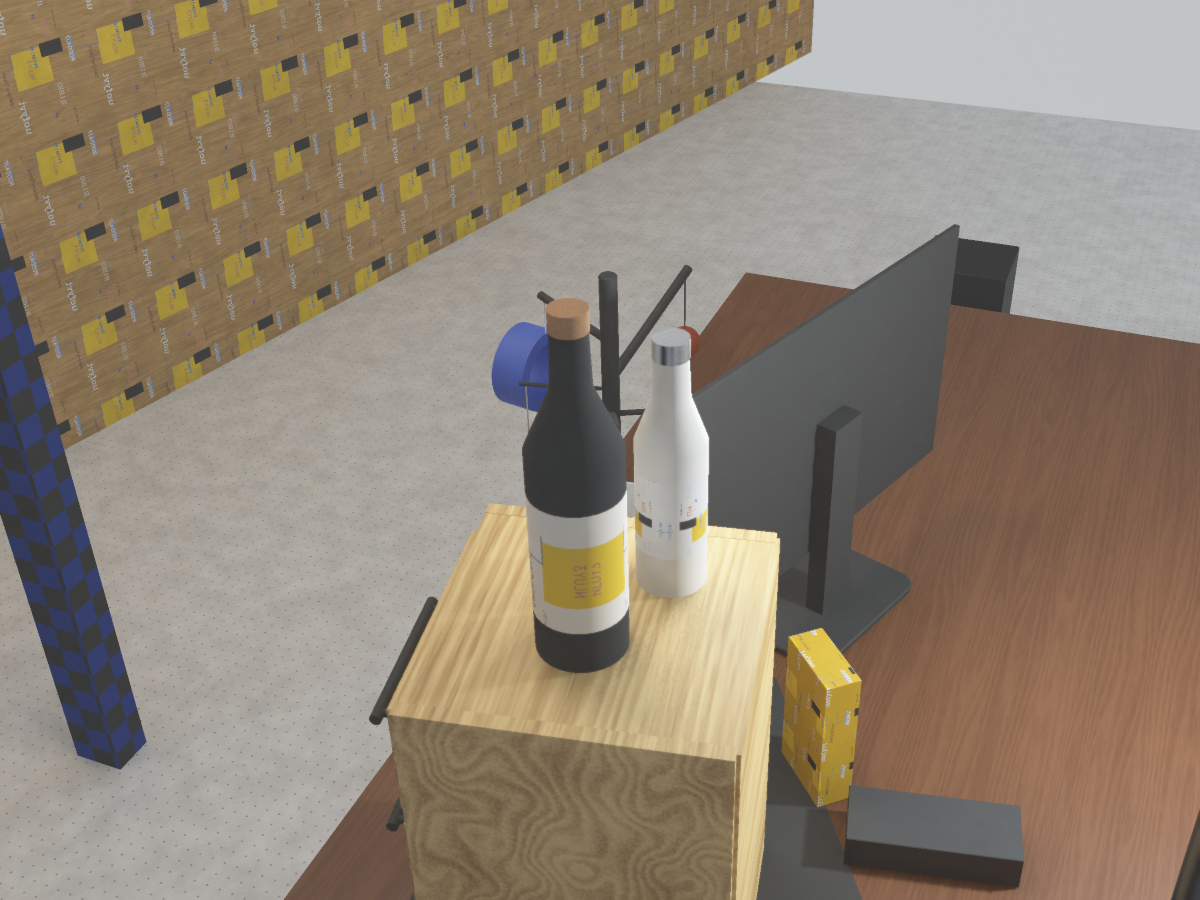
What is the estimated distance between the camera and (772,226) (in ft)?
15.140

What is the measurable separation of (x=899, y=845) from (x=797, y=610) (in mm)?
406

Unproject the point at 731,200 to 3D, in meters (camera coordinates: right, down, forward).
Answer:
(0.444, -0.843, 4.798)

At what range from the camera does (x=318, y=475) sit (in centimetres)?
348.1

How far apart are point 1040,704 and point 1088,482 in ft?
1.565

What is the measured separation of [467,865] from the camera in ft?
3.787

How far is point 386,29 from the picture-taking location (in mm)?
4047

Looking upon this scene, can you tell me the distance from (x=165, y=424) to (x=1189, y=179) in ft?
11.316

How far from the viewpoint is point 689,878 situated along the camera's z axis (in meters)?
1.106

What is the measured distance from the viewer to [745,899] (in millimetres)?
1242

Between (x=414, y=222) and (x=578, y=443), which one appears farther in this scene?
(x=414, y=222)

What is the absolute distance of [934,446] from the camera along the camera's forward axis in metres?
2.086

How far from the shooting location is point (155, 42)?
11.308 feet

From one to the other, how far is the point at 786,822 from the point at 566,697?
50.7cm

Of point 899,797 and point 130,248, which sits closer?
point 899,797

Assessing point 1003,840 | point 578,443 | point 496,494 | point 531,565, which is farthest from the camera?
point 496,494

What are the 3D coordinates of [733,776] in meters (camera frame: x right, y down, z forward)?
(0.097, 0.238, 1.035)
